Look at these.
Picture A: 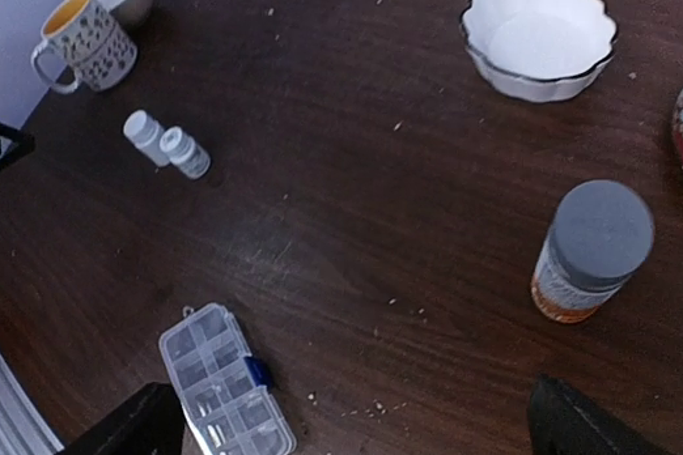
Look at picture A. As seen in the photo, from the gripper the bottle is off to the right.
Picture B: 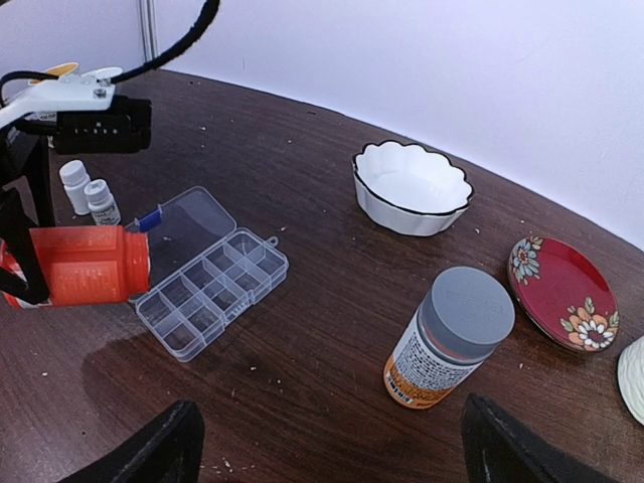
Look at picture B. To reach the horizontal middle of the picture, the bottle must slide left.
